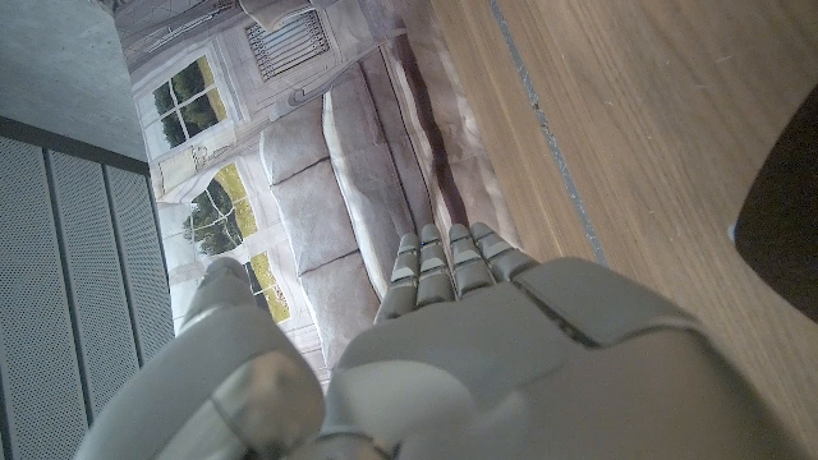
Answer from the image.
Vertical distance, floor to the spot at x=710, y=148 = 0.0 centimetres
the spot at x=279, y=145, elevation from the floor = 40.8 centimetres
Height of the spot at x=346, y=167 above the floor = 28.3 centimetres
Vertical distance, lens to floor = 16.0 centimetres
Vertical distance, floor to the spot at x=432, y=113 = 7.9 centimetres
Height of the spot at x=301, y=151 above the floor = 36.3 centimetres
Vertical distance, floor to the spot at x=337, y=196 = 32.1 centimetres
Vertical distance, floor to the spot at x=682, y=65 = 0.0 centimetres
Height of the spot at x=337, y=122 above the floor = 27.5 centimetres
